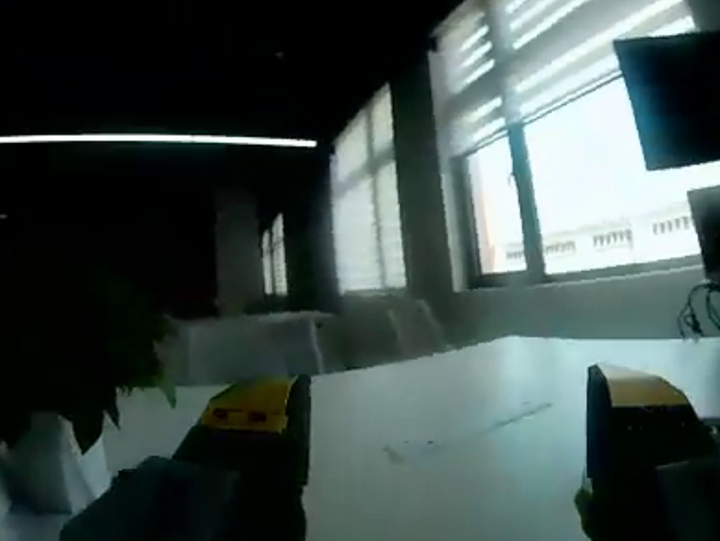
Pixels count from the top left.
Can you see whether the spot at pixel (276, 275) or the table at pixel (452, 530) is farther from the camera?
the spot at pixel (276, 275)

Report the depth value at the spot at pixel (306, 304).
5.59 m

I need to know: is the spot at pixel (545, 193) over 3 m from the camera? Yes or no?
no

Checking: how far is the spot at pixel (563, 525) from my camera right now?
0.27 m

For this photo, is the spot at pixel (413, 378) or the spot at pixel (432, 50) closer to the camera?
the spot at pixel (413, 378)

